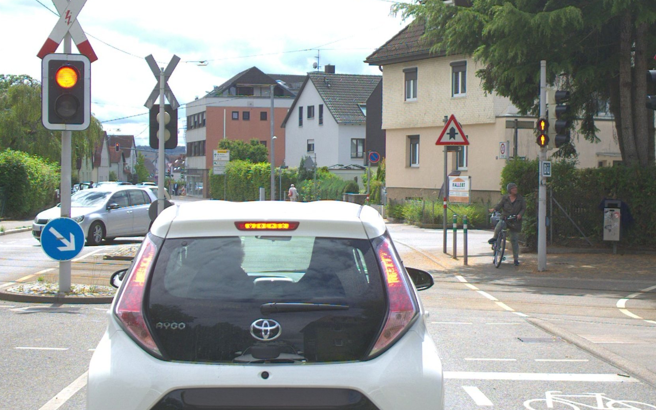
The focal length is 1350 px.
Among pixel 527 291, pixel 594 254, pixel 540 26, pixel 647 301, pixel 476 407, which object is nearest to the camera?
pixel 476 407

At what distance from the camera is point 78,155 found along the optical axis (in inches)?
2991

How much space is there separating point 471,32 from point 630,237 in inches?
219

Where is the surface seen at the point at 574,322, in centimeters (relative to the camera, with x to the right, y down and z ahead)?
(316, 149, 1729)

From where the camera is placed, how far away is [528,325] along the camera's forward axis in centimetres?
1693

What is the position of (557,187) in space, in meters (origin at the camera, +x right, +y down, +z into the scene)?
(4.40, -0.33, 25.84)

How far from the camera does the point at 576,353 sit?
13834mm

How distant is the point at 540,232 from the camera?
2967 centimetres

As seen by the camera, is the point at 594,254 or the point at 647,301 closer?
the point at 647,301

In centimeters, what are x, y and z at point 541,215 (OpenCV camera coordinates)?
(475, 22, 3005)

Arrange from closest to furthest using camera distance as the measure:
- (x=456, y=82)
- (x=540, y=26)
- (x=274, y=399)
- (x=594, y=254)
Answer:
(x=274, y=399) < (x=540, y=26) < (x=594, y=254) < (x=456, y=82)

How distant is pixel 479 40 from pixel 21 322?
1536 centimetres

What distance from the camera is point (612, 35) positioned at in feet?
96.1

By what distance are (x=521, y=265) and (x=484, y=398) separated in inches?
676

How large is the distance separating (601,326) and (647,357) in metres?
3.80

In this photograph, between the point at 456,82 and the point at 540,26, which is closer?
the point at 540,26

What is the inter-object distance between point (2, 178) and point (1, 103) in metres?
20.6

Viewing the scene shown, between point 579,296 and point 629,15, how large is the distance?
6.88 meters

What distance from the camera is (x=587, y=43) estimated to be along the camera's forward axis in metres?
27.1

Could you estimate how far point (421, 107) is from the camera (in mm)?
57197

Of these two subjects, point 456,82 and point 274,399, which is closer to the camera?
point 274,399

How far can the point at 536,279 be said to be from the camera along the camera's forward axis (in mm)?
25011

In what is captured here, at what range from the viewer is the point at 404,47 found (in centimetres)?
5814
